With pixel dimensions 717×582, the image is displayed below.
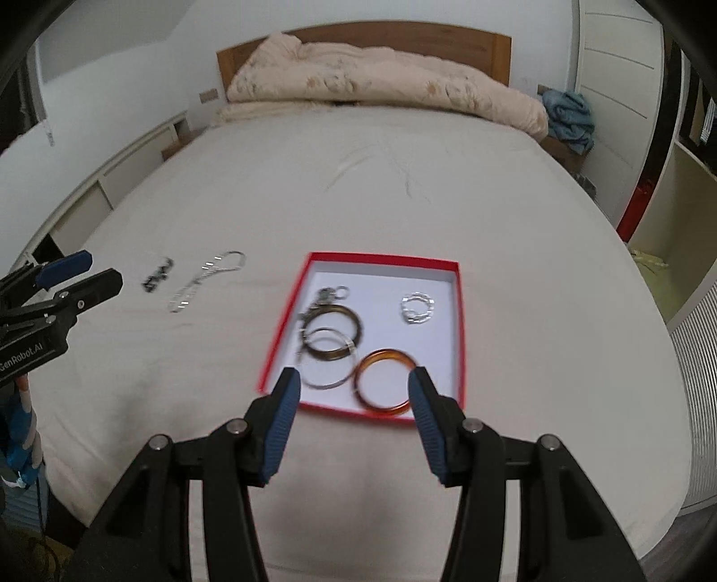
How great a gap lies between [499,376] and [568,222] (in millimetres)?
457

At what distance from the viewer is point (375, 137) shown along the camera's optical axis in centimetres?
76.6

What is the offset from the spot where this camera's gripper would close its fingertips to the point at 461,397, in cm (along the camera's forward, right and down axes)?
(11.9, 10.5, 5.9)

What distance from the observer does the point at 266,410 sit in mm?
86

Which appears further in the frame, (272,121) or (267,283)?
(272,121)

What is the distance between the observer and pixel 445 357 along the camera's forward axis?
30.1 cm

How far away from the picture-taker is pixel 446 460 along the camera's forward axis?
0.217 ft

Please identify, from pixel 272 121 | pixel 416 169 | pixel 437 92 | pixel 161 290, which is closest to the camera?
pixel 161 290

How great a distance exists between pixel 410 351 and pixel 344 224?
26.6 centimetres

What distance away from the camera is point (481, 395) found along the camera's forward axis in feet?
0.889

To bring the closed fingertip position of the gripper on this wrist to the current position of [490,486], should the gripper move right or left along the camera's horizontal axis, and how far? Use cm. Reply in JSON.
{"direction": "right", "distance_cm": 3.3}

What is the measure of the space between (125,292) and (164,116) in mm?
1827

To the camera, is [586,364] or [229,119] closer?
[586,364]

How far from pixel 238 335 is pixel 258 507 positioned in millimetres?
221

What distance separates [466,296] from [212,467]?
36.1 centimetres

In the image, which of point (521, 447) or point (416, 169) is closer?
point (521, 447)

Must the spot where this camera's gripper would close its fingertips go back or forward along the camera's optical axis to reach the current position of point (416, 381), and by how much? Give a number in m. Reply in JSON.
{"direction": "back", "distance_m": 0.024}

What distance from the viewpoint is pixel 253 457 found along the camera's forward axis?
6.7 centimetres

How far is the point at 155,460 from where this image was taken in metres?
0.054

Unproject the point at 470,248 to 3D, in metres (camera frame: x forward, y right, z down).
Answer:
(0.418, 0.190, -0.086)

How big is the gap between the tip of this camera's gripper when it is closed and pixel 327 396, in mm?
175

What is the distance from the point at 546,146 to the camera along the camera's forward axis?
1062 mm

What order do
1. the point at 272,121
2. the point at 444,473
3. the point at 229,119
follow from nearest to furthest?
the point at 444,473
the point at 272,121
the point at 229,119

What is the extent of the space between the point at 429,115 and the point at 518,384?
1119 millimetres

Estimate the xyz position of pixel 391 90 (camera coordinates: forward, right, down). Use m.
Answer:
(0.954, 0.168, -0.943)

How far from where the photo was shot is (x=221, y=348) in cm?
33.4

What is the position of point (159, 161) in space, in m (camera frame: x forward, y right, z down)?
(1.414, -1.398, -1.001)
